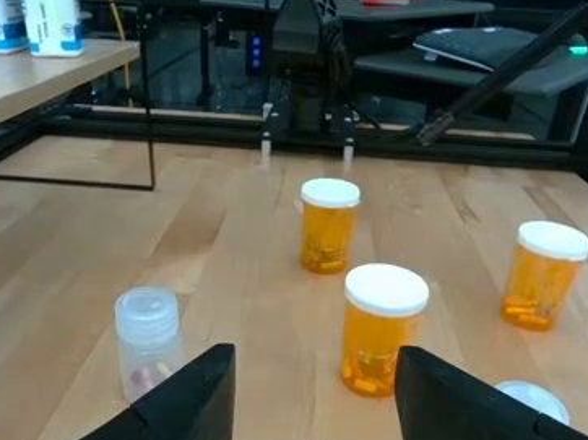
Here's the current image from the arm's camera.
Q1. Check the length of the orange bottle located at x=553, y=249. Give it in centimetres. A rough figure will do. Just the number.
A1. 7

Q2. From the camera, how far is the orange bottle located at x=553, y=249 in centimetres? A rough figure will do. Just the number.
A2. 34

